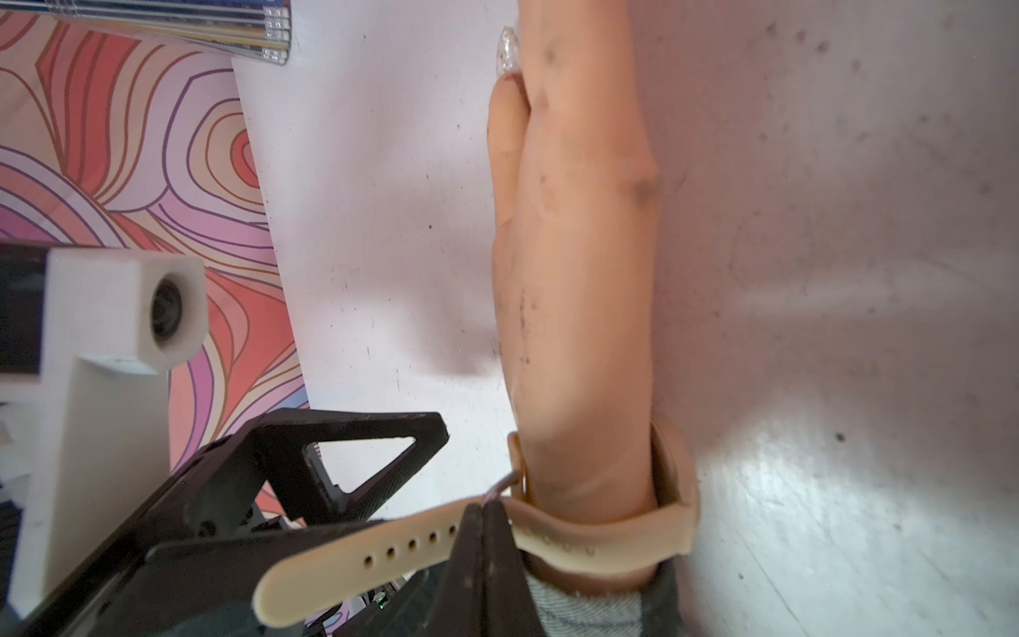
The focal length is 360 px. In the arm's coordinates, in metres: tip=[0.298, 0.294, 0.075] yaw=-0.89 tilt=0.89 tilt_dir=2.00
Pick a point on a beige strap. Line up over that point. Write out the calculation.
Beige strap: at (362, 560)
Going straight down, the gripper lands at: (626, 434)
Error right in the picture ≈ -0.015 m
Error up in the picture ≈ -0.003 m
Picture right, in the arm's axes = (cos(yaw), sin(yaw)) = (cos(-0.89), sin(-0.89)) = (0.629, -0.777)
Picture up, in the arm's axes = (-sin(yaw), cos(yaw)) = (0.777, 0.629)
Move = error right * picture right + error up * picture up = -0.015 * (0.629, -0.777) + (-0.003) * (0.777, 0.629) = (-0.012, 0.010) m
New position = tip + move = (0.298, 0.294) + (-0.012, 0.010) = (0.286, 0.304) m
Distance to move = sqrt((-0.012)^2 + 0.010^2) = 0.016 m
Lined up before moving (within 0.02 m)? 0.016 < 0.02, so yes
